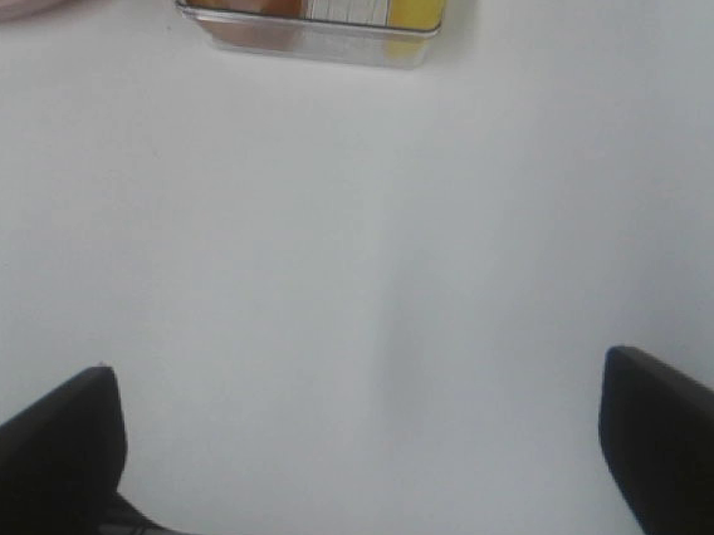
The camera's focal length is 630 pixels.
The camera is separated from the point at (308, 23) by 30cm.
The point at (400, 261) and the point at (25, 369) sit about 20cm from each other.
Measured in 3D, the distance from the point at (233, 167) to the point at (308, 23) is 9cm.
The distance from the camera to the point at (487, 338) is 33cm.
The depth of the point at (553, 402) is 33cm.
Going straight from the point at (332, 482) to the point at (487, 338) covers 11cm.
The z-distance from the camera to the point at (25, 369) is 33cm.
